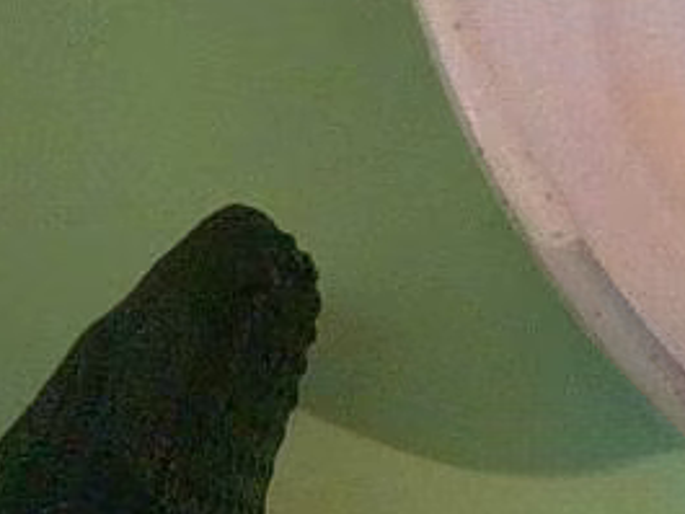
- Is it the point at (x=443, y=414) or the point at (x=187, y=311) that's closer to the camera?
- the point at (x=187, y=311)
- Which of the point at (x=3, y=507) or the point at (x=298, y=277) is the shorter distance from the camera?
- the point at (x=3, y=507)
- What's the distance from my viewpoint to the point at (x=466, y=47)? [cm]
- 8.7cm
- How long would a straight line from the point at (x=3, y=507) to the point at (x=298, y=277) be? [cm]
- 3.6cm
- How far away does the point at (x=254, y=401) sit from the point where this was shot? [cm]
- 8.7cm
- Along the viewing direction, how far away is the point at (x=213, y=362)? [cm]
- 8.1cm
